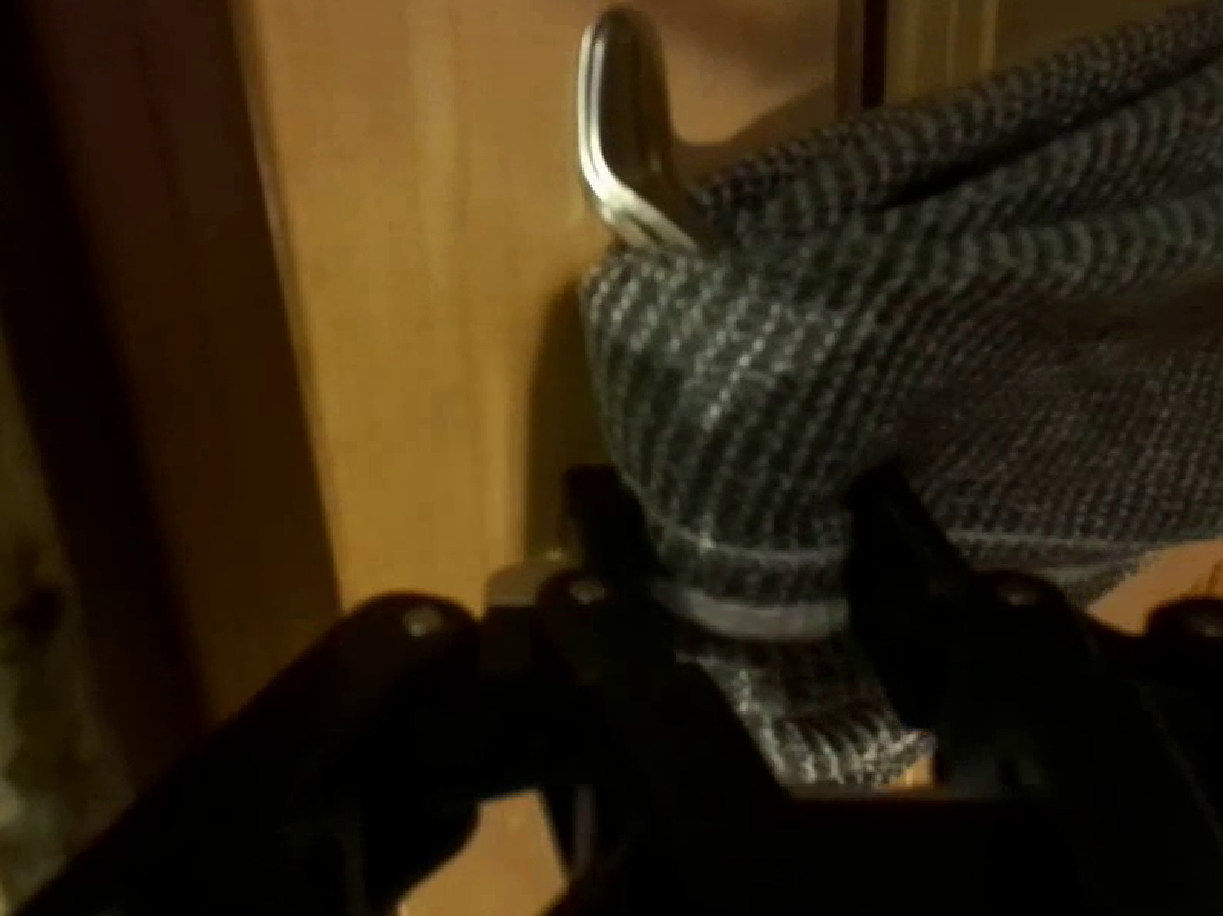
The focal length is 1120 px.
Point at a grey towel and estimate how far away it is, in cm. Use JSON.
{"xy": [1111, 287], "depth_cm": 15.8}
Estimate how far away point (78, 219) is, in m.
0.117
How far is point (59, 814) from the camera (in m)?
0.106
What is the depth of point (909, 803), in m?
0.096
